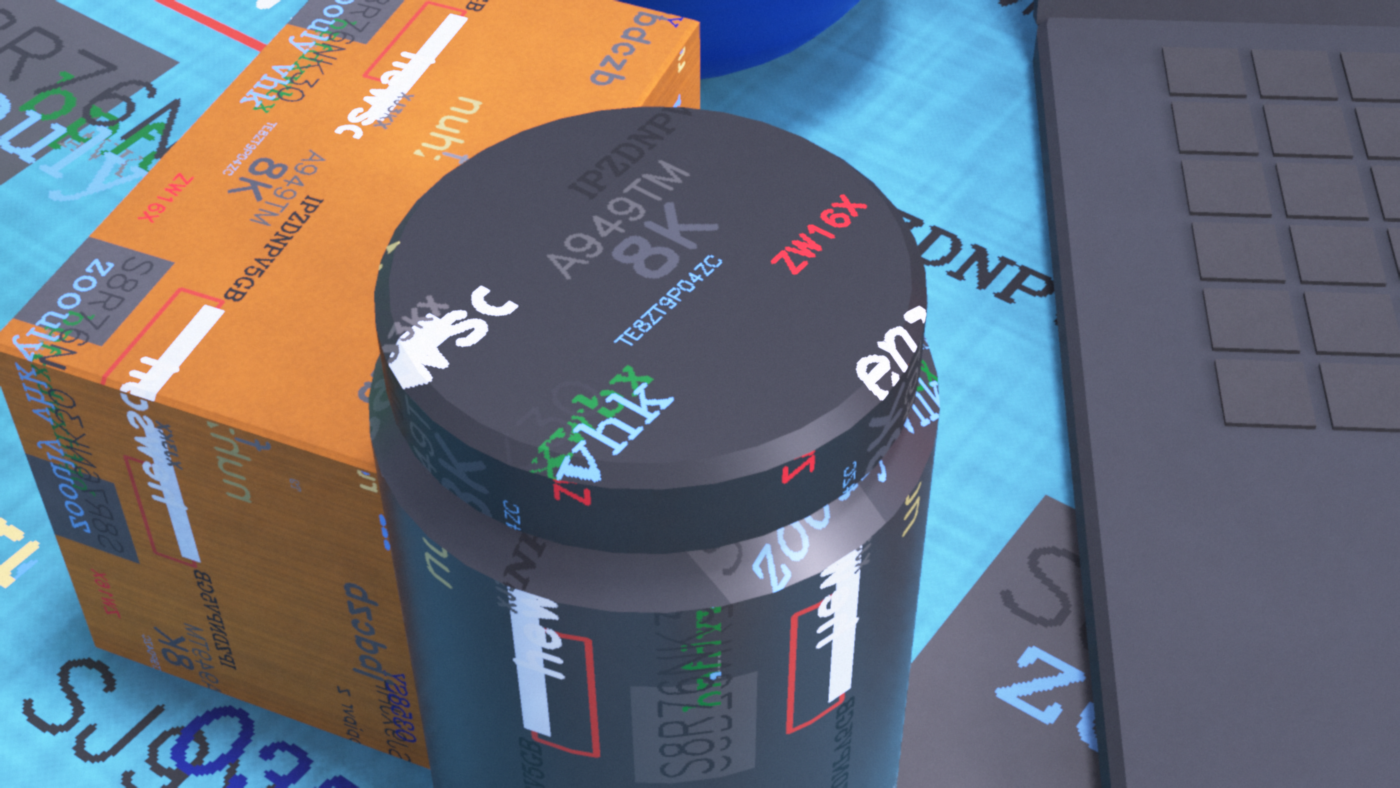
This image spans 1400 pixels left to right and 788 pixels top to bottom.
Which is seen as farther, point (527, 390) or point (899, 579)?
point (899, 579)

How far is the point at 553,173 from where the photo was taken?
25.4 centimetres

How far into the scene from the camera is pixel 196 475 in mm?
296

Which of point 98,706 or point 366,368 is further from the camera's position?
point 98,706

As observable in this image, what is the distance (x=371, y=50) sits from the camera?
1.120ft

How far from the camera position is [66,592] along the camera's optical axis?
0.356 meters

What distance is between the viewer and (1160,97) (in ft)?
1.411

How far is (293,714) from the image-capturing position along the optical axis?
335mm

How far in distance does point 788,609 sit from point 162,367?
106 mm

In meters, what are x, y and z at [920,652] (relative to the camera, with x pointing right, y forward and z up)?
(0.037, 0.346, -0.044)

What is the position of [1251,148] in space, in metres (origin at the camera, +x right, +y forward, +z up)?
(0.113, 0.417, 0.050)

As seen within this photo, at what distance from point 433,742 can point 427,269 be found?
0.076 metres

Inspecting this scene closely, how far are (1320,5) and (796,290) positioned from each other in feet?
0.827

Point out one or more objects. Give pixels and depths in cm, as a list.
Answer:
- jar [656, 457]: 22.1 cm

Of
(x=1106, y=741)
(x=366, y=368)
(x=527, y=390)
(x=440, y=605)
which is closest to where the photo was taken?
(x=527, y=390)

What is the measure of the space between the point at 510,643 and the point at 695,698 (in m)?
0.023

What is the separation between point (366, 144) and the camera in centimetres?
32.4

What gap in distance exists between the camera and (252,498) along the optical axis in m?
0.294
